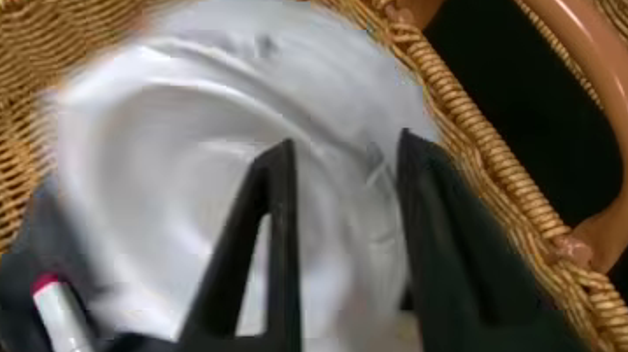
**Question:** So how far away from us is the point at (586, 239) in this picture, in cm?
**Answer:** About 18 cm.

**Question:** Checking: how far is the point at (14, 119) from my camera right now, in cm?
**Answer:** About 28 cm.

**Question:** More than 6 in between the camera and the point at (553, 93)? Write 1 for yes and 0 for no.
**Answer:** 1

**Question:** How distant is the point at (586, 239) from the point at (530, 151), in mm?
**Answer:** About 96 mm.

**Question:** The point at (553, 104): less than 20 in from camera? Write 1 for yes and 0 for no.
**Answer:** 1

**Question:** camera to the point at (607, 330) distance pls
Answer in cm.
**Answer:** About 18 cm.

